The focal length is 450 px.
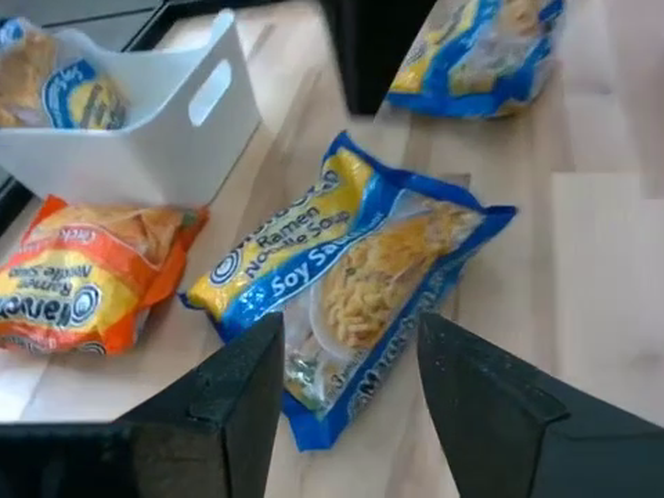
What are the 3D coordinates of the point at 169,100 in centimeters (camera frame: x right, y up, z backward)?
(-9.4, 8.6, -25.6)

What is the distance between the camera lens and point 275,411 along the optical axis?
0.298 ft

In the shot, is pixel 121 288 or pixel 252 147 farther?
pixel 252 147

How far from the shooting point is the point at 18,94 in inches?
11.85

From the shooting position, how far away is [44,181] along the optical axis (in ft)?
1.030

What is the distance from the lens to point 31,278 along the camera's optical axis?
25.2 cm

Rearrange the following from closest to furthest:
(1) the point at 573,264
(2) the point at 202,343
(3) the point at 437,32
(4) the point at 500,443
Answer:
(4) the point at 500,443, (1) the point at 573,264, (2) the point at 202,343, (3) the point at 437,32

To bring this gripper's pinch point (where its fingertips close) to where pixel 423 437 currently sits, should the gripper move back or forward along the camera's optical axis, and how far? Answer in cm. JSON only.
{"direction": "forward", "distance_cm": 8.1}

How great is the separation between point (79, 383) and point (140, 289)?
6.6cm

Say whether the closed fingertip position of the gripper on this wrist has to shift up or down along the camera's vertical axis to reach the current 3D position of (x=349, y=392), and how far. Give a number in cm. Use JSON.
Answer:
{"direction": "down", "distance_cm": 4.1}

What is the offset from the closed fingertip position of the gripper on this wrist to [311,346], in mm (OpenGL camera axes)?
(-14, -23, -87)

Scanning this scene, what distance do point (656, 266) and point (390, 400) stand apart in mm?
139

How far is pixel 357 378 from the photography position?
0.632 feet

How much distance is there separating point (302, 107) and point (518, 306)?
233mm

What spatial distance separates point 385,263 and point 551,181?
0.408 ft

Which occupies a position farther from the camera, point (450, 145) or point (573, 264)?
point (450, 145)

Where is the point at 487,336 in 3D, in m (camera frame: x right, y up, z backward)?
(0.072, -0.041, -0.212)

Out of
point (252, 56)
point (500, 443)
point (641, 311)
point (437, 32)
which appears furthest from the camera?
point (252, 56)

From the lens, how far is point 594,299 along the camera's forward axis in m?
0.212

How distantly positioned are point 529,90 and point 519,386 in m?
0.239

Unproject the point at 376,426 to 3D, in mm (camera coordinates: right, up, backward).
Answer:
(20, -78, -198)

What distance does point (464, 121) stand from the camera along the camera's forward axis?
0.308 m

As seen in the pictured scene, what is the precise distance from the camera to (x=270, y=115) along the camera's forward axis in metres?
0.367

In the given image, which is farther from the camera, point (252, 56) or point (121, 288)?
point (252, 56)

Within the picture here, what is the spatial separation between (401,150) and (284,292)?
0.147 m

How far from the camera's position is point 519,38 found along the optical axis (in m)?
0.268

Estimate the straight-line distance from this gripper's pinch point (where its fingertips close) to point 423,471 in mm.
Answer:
107
